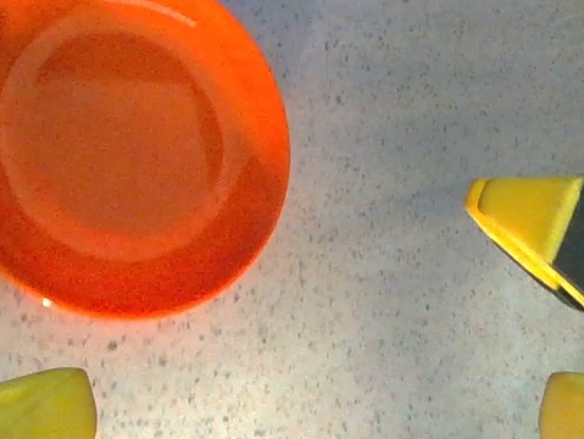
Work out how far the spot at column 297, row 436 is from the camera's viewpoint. Its depth is about 29.2 cm.
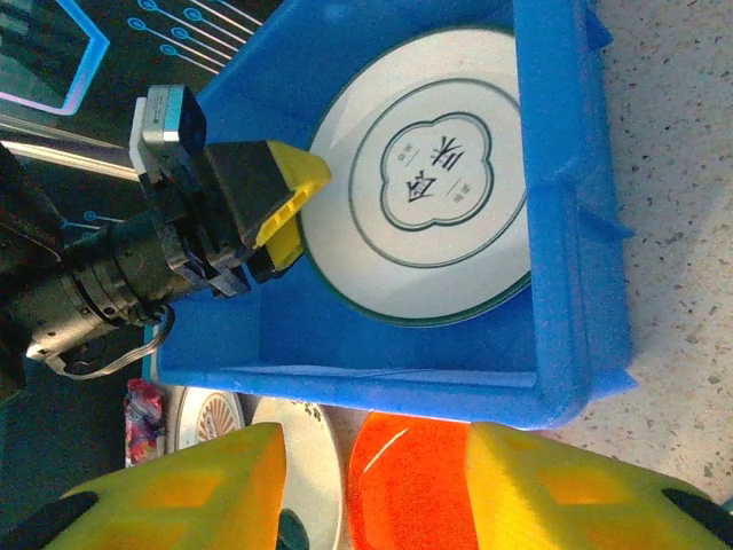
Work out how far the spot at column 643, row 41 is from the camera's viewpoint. Its depth is about 21.3 cm.
